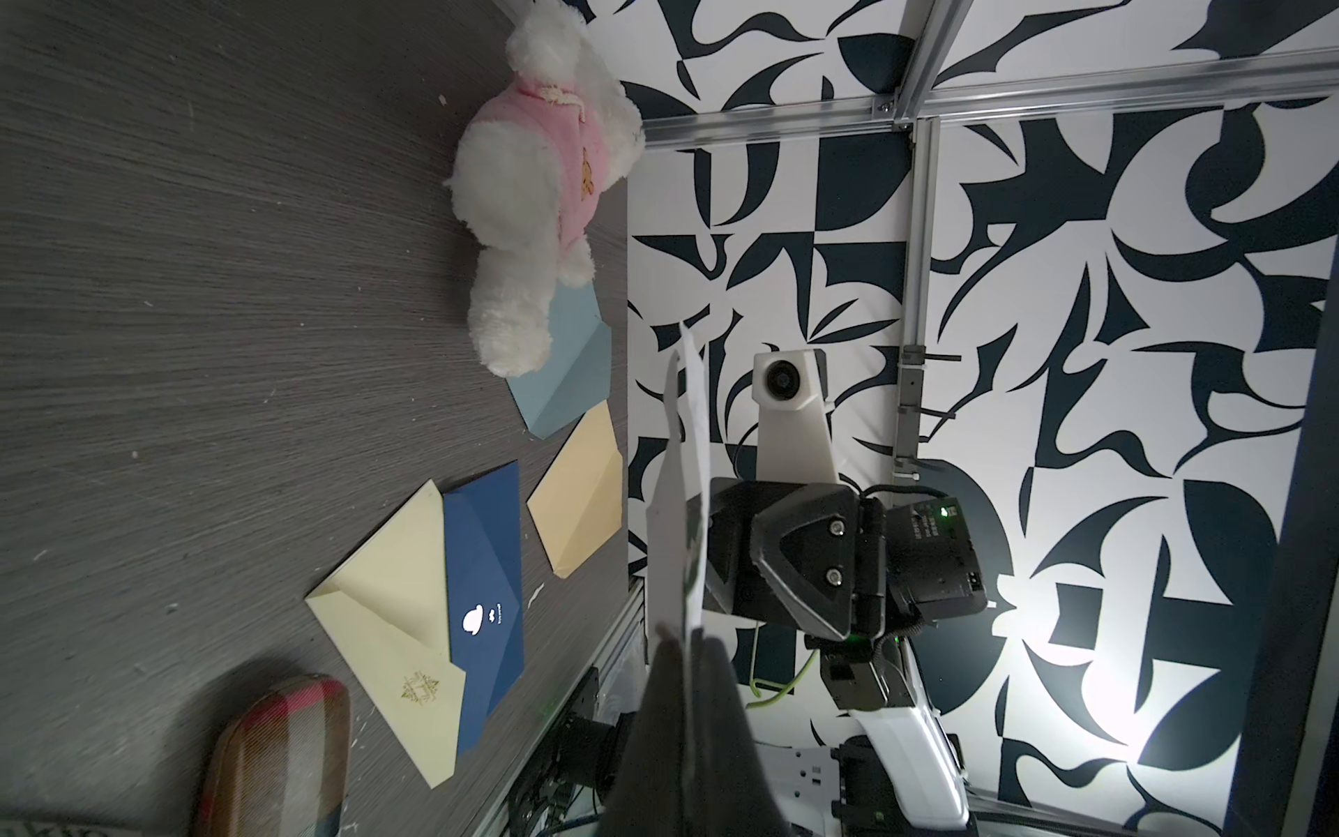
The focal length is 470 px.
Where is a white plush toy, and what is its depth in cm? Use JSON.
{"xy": [535, 181], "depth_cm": 27.6}
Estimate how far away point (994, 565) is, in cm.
72.4
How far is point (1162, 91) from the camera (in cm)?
59.4
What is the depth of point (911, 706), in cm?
34.0
